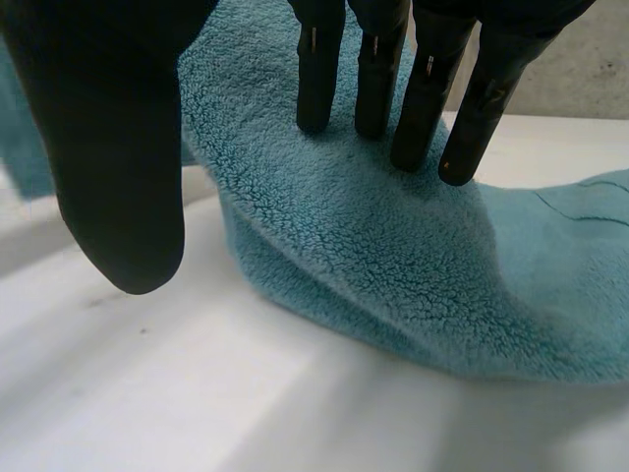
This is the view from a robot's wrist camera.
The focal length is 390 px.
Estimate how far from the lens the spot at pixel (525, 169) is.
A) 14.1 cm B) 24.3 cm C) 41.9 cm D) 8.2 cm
C) 41.9 cm
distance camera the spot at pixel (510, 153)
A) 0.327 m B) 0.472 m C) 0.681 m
B) 0.472 m
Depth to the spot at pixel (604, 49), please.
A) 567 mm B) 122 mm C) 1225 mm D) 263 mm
A) 567 mm
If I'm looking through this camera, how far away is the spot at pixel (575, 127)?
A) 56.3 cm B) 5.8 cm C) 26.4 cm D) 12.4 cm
A) 56.3 cm
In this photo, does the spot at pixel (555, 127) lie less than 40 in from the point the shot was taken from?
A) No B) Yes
B) Yes
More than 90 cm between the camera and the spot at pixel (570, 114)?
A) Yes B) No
B) No
